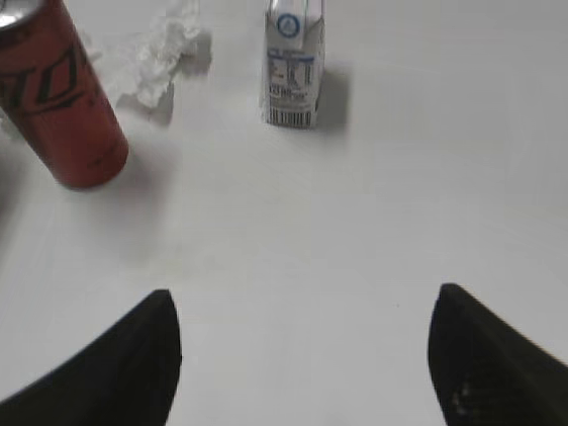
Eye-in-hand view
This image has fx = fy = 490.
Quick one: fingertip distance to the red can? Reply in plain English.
About 8.4 inches straight-line.
